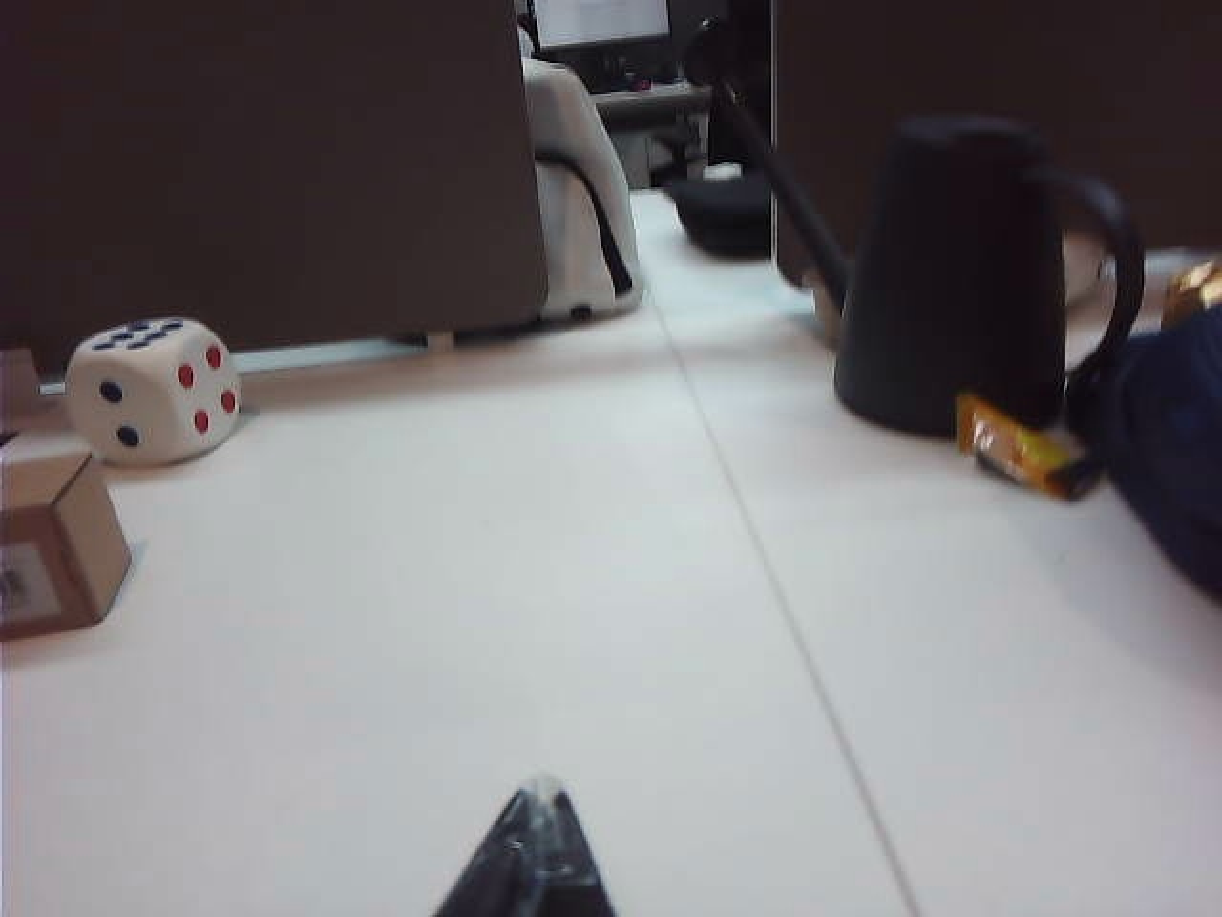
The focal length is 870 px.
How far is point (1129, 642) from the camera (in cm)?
36.5
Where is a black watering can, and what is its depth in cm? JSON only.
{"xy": [959, 274], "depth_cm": 51.3}
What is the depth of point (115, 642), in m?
0.417
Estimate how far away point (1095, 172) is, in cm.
71.5
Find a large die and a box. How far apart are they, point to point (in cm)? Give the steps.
Large die: at (155, 388), depth ≈ 57.2 cm
Box: at (58, 541), depth ≈ 41.3 cm
Gap in the image plane ≈ 9.3 cm
Depth gap = 57.2 - 41.3 = 15.9 cm
Total distance = √(gap in the image plane² + depth gap²) = √(9.3² + 15.9²) = 18.4 cm
